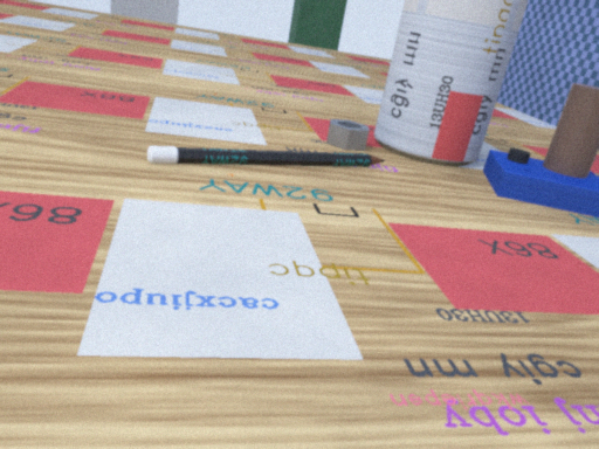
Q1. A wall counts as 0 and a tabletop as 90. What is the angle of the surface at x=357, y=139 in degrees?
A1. approx. 0 deg

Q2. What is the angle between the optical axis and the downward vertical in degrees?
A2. approx. 67 deg

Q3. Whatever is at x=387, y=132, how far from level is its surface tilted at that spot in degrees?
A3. approx. 90 deg

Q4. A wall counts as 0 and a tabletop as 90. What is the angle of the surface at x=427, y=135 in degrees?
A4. approx. 0 deg

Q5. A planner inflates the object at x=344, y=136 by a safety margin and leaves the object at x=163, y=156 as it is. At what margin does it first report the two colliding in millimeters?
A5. approx. 28 mm

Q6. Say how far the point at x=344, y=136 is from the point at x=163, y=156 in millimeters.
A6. approx. 129 mm

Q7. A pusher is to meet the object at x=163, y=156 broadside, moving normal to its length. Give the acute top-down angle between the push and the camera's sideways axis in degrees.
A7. approx. 60 deg

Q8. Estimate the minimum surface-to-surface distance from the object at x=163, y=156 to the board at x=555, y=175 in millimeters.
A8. approx. 66 mm

